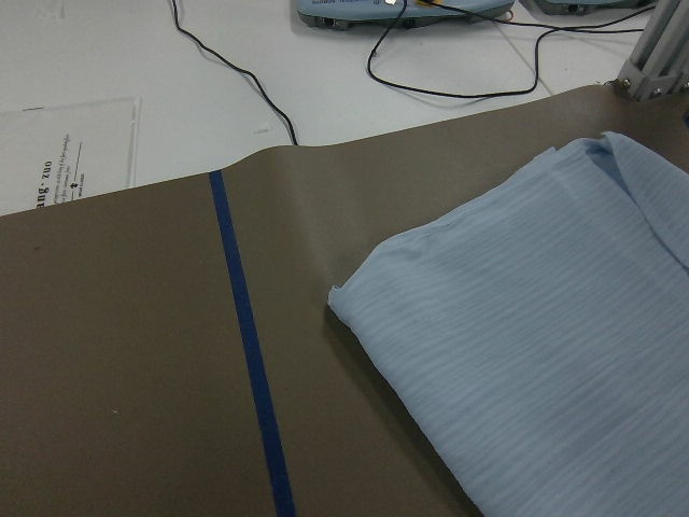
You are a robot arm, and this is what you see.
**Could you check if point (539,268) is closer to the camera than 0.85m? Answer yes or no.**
yes

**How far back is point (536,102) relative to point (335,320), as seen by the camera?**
0.114m

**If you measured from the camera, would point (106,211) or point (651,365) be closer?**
point (651,365)

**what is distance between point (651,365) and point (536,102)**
0.246m

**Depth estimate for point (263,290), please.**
0.339m

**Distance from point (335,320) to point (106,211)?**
0.195m

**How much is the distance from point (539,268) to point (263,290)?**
0.190m

